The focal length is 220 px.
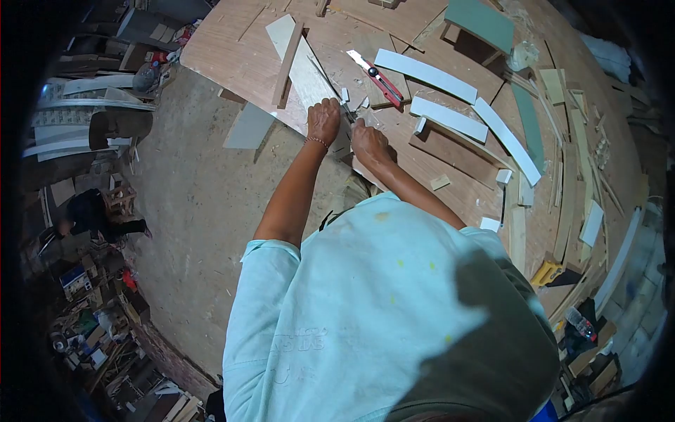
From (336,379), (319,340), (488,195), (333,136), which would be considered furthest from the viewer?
(488,195)

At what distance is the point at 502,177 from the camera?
1.371 feet

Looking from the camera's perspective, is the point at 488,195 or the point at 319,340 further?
the point at 488,195

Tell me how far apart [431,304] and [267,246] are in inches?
7.94

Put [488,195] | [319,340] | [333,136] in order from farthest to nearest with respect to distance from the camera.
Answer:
[488,195] → [333,136] → [319,340]

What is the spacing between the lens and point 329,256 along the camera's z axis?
10.39 inches

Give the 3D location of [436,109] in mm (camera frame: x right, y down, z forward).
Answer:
(210, -263, 444)

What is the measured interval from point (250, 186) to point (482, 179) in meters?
1.35

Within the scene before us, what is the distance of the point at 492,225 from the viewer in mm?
491

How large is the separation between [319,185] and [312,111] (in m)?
0.92

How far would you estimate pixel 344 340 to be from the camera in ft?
0.57

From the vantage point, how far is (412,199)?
14.14 inches

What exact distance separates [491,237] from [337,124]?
13.89 inches

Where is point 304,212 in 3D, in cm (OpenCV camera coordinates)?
(-6.9, -0.9, 32.7)

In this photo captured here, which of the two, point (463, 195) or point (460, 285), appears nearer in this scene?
point (460, 285)

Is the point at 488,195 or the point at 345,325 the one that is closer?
the point at 345,325

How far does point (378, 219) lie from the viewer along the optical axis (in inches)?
12.81

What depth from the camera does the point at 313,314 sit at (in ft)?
0.66

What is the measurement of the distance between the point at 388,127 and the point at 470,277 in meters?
0.39

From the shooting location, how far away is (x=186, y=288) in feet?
5.75

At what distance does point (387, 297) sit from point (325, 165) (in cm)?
116.2

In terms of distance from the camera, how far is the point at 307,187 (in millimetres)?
341

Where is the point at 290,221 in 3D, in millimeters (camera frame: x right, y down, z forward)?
(-83, 4, 299)
